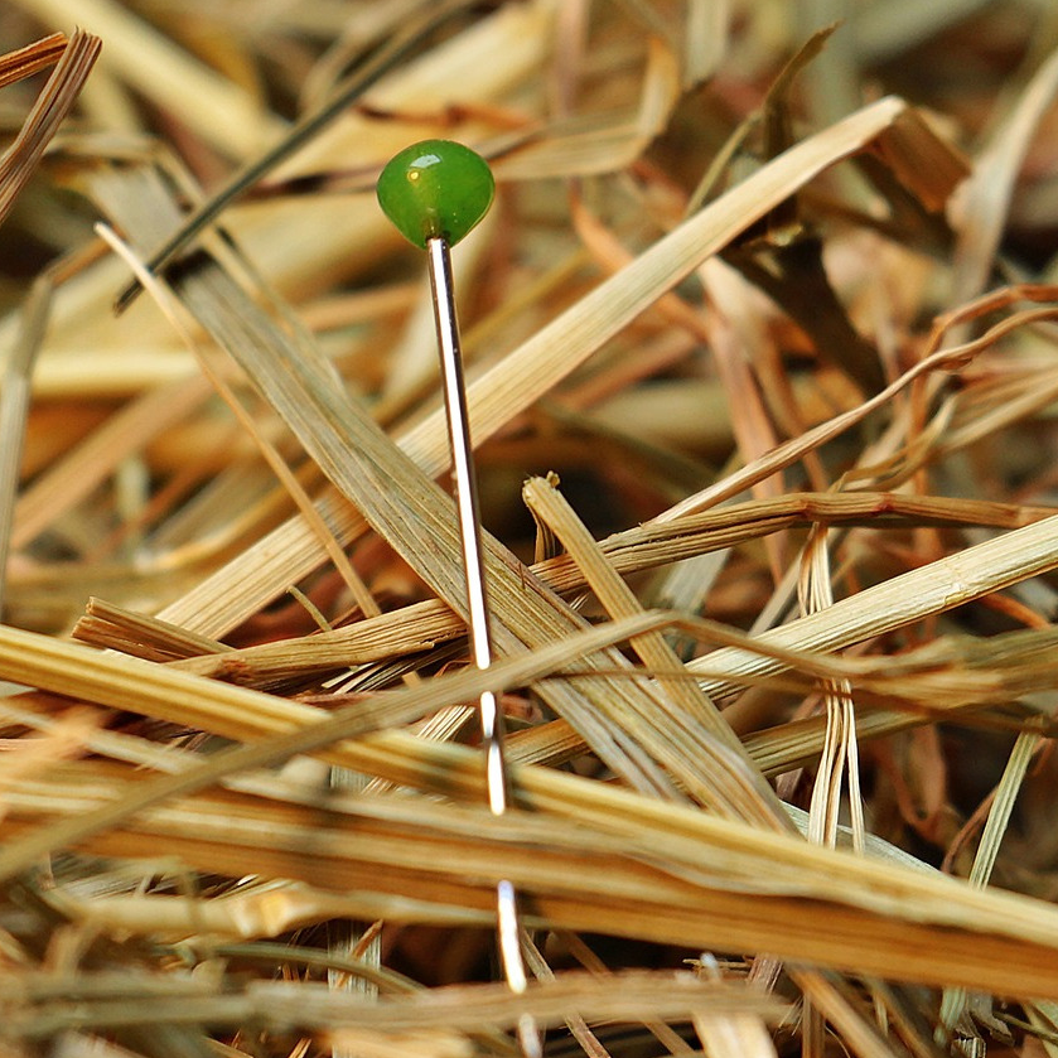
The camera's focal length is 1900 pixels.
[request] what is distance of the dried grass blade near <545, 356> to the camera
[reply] ~7.2 centimetres
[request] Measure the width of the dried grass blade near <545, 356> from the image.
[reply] ~0.2 centimetres
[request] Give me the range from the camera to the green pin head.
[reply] ~6.7 centimetres
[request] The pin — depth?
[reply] ~6.8 centimetres
